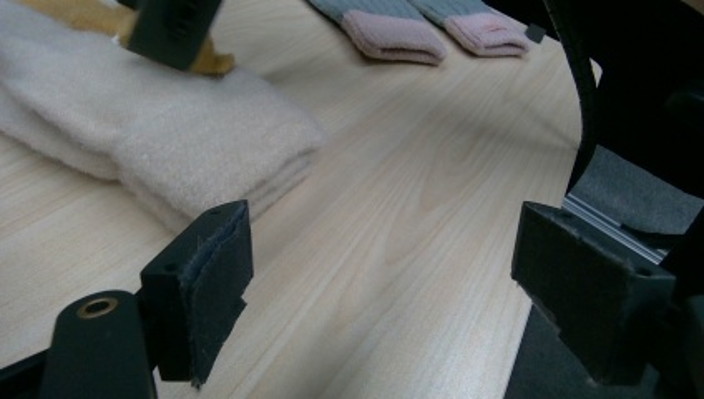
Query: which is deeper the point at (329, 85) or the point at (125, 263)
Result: The point at (329, 85)
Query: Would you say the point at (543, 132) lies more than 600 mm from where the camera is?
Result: No
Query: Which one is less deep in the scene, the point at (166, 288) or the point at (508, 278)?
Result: The point at (166, 288)
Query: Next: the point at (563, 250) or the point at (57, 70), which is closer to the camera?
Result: The point at (563, 250)
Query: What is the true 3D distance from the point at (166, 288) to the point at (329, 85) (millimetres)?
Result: 209 mm
